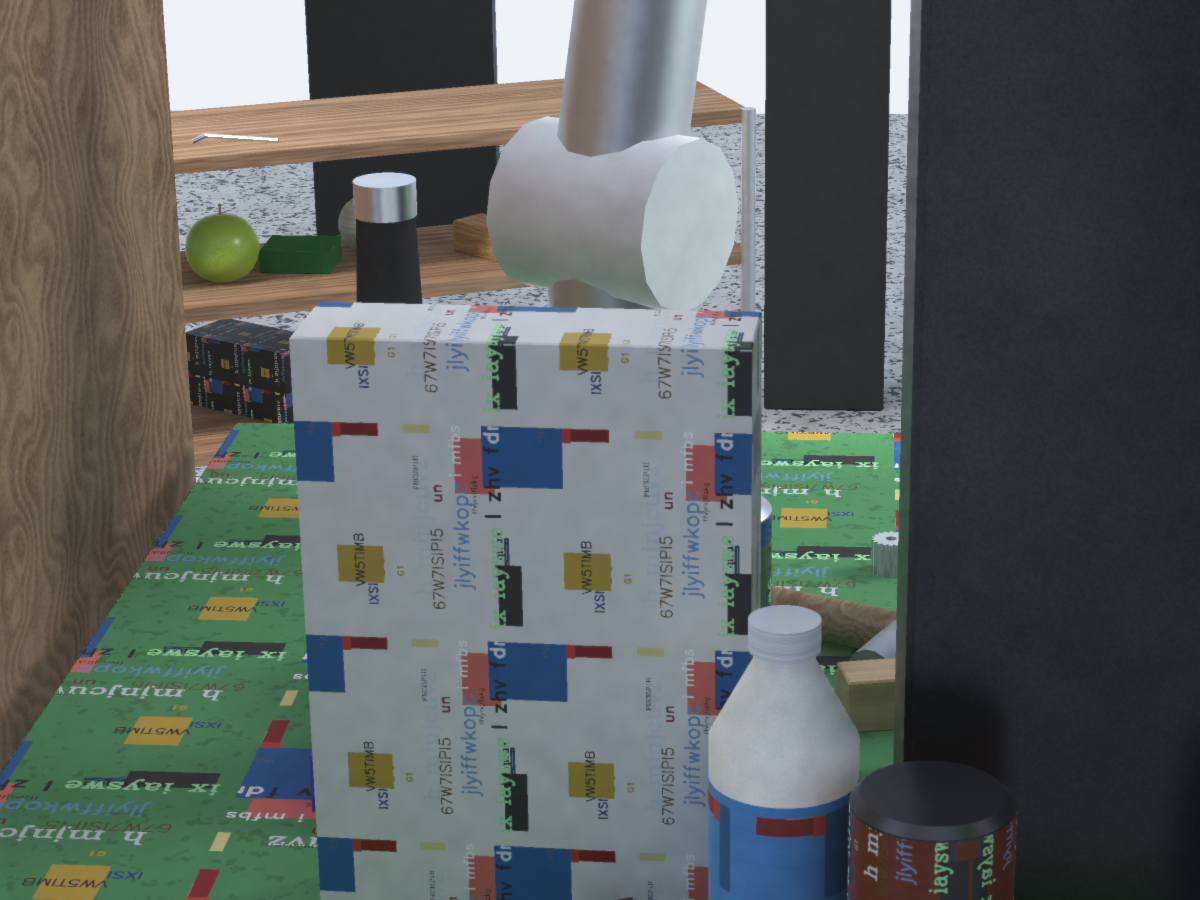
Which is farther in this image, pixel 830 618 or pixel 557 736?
pixel 830 618

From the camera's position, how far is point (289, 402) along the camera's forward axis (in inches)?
102.33

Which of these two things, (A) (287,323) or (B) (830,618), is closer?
(B) (830,618)

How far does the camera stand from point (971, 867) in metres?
1.055

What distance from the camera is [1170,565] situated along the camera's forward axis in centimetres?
108.7

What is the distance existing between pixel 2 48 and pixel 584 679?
541mm

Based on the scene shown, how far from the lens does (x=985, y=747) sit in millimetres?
1121

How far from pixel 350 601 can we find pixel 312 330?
120 mm

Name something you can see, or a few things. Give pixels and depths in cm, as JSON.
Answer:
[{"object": "bottle", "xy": [781, 770], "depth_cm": 110.2}, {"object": "gear", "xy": [884, 554], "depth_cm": 160.6}]

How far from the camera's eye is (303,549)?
46.08 inches

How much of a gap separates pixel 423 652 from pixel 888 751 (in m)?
0.315

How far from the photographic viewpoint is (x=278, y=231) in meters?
4.966

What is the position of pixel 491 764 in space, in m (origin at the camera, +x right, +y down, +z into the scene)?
(-0.047, 0.137, 1.193)

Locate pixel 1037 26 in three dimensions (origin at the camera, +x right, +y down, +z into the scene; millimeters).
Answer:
(163, -158, 1020)

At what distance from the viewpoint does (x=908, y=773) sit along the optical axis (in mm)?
1095

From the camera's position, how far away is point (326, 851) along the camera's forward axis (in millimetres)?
1219

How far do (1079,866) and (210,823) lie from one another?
0.434 metres

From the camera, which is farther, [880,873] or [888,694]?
[888,694]
